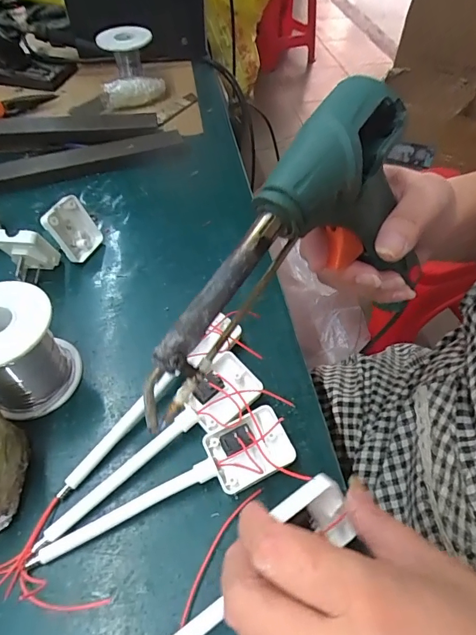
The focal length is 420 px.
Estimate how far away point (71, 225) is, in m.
0.362
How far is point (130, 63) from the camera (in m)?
0.503
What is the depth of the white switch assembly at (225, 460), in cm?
24.8
